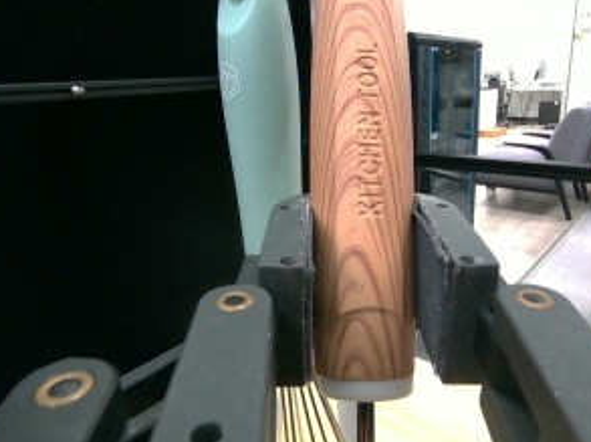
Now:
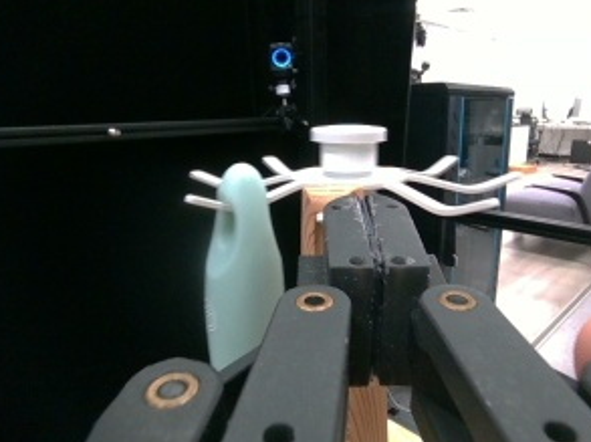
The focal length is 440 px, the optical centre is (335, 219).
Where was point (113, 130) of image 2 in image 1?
[77, 87]
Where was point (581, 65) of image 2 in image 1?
[546, 23]
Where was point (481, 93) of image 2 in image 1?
[449, 44]
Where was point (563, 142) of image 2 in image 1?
[531, 104]
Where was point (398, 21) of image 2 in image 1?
out of view
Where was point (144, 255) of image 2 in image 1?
[120, 218]
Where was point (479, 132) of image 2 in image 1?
[449, 84]
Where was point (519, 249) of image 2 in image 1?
[493, 206]
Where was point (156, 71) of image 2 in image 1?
[118, 26]
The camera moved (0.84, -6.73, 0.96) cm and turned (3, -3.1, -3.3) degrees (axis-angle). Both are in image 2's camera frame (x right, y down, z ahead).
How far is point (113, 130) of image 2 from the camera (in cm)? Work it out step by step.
In image 1: (77, 87)
Lens distortion: small
With the camera's turn undone = (77, 87) rotated by (-3, 3.1, 3.3) degrees = (118, 102)
Disparity in y = 102 - 130 = -28 px
Pixels from centre = 102 - 219 = -117 px
Depth = (focal length * move down - pixels from centre * move ahead) / disparity = (440 * (-6.73) - (-117) * 0.96) / (-28) = (-2961.2 - (-112.32)) / (-28) = -2848.88 / (-28) = 101.7 cm
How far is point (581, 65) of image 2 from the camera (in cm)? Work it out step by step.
In image 1: (546, 23)
Lens distortion: small
With the camera's turn undone = (546, 23) rotated by (-3, 3.1, 3.3) degrees = (582, 58)
Disparity in y = 58 - 65 = -7 px, too small to triangulate
Depth: about 384.4 cm
